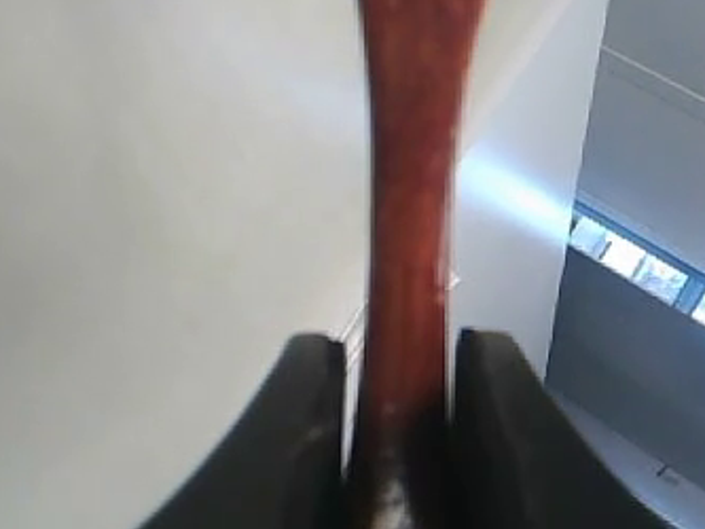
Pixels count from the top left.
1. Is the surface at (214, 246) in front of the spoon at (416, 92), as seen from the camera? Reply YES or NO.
NO
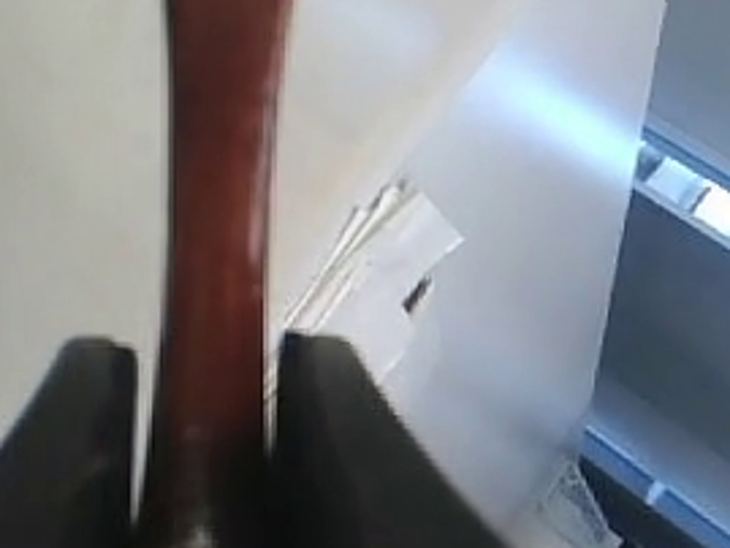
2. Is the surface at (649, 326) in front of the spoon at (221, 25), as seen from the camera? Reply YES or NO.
NO
